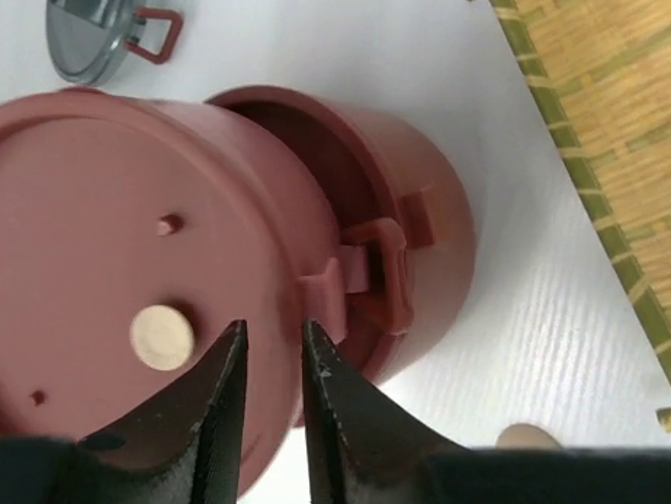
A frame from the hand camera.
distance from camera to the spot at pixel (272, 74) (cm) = 34.8
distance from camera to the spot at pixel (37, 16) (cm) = 47.9
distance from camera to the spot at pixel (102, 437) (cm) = 7.4
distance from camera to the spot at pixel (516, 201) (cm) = 27.8
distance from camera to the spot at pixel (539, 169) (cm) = 27.1
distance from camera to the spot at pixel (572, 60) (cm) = 25.1
